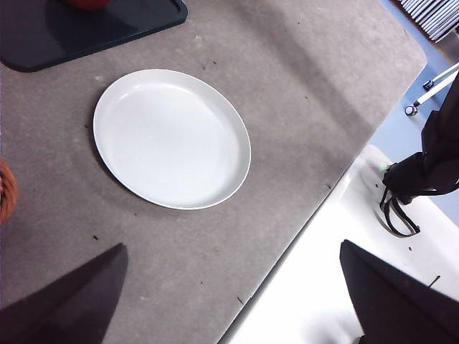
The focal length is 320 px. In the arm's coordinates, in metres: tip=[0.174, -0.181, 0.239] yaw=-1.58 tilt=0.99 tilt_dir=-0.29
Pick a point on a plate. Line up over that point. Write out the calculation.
Plate: pixel (171, 137)
Spot straight below the gripper: (142, 328)
Gap right in the image ≈ 0.000 m
Gap up in the image ≈ 0.207 m
Image right, in the arm's axes = (cos(yaw), sin(yaw)) = (cos(-1.58), sin(-1.58)) = (-0.009, -1.000)
Image up, in the arm's axes = (-sin(yaw), cos(yaw)) = (1.000, -0.009)
Move = gap right * image right + gap up * image up = 0.000 * (-0.009, -1.000) + 0.207 * (1.000, -0.009) = (0.207, -0.002) m
Goal = tip + move = (0.174, -0.181) + (0.207, -0.002) = (0.381, -0.183) m
Distance to move = sqrt(0.207^2 + (-0.002)^2) = 0.207 m
Lined up already (within 0.02 m)? 0.207 >= 0.02, so no
